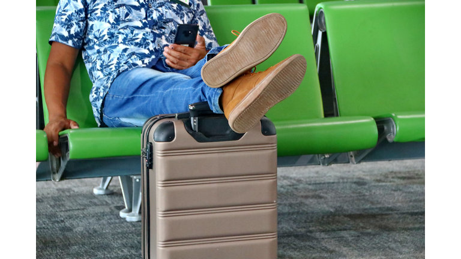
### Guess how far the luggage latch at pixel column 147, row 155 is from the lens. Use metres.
2.19 metres

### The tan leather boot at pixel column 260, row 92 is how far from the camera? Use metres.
2.02 metres

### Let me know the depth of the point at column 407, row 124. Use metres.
2.56 metres

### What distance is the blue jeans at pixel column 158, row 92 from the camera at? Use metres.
2.44 metres

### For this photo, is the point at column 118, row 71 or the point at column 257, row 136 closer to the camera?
the point at column 257, row 136

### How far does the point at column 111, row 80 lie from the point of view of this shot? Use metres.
2.65 metres

